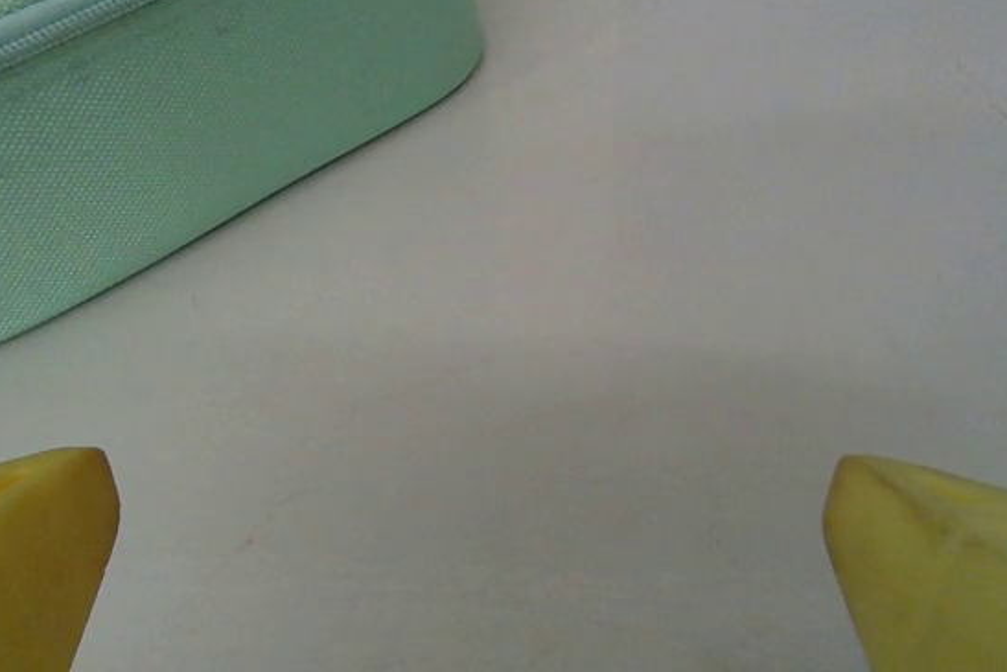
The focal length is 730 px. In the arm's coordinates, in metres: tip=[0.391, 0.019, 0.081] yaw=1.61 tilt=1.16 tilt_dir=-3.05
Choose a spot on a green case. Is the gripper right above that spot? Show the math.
Green case: pixel (155, 65)
Going straight down, the gripper lands at: (509, 609)
Gap right in the image ≈ -0.079 m
Gap up in the image ≈ 0.108 m
Image right, in the arm's axes = (cos(yaw), sin(yaw)) = (cos(1.61), sin(1.61)) = (-0.039, 0.999)
Image up, in the arm's axes = (-sin(yaw), cos(yaw)) = (-0.999, -0.039)
Move = gap right × image right + gap up × image up = -0.079 × (-0.039, 0.999) + 0.108 × (-0.999, -0.039) = (-0.105, -0.083) m
Target = tip + move = (0.391, 0.019) + (-0.105, -0.083) = (0.286, -0.064) m
Distance to move = √((-0.105)² + (-0.083)²) = 0.134 m
Lined up (within 0.02 m)? 0.134 ≥ 0.02, so no
